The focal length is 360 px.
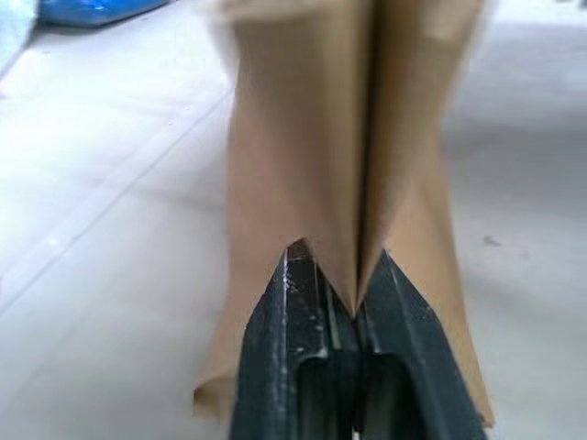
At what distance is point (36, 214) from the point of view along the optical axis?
0.701ft

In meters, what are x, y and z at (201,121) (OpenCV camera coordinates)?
(-0.072, -0.076, 0.281)

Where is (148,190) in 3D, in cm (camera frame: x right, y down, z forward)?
(-9.1, -1.8, 22.6)

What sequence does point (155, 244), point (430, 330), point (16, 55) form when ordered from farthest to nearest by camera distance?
point (16, 55) > point (155, 244) > point (430, 330)

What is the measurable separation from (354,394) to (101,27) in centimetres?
52.7

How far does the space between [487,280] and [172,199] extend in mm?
175

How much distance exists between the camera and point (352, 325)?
0.062 m

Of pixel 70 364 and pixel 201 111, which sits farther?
pixel 201 111

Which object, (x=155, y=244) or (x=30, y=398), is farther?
(x=155, y=244)

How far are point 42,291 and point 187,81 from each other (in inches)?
8.95

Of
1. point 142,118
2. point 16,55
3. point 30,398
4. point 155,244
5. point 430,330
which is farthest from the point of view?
point 16,55

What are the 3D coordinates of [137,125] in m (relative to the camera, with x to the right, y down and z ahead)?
(-0.123, -0.074, 0.282)

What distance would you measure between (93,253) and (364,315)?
176 mm

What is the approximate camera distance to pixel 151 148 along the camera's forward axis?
0.259m

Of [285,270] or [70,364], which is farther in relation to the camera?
[70,364]

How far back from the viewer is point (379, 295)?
0.213ft

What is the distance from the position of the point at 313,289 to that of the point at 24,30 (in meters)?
0.500

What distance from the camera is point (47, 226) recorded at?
206 millimetres

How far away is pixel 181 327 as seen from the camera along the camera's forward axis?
0.155 m

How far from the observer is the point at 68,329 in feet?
0.521

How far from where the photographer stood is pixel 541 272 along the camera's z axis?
16.4 cm

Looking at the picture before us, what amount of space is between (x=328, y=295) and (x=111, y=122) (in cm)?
28.4

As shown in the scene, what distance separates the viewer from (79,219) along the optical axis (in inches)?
8.26
